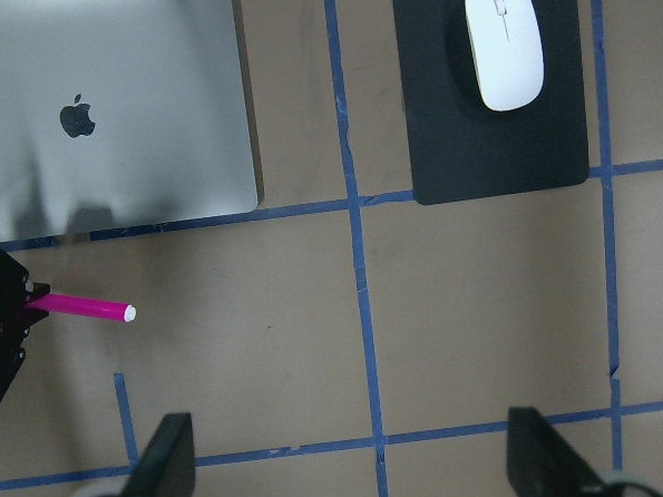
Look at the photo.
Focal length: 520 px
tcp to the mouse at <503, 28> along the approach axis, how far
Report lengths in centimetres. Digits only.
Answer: 30.8
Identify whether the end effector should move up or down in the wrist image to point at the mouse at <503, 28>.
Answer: up
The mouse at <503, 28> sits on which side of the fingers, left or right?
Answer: right
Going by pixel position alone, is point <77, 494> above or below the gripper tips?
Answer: below
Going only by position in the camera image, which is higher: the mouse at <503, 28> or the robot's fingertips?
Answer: the mouse at <503, 28>
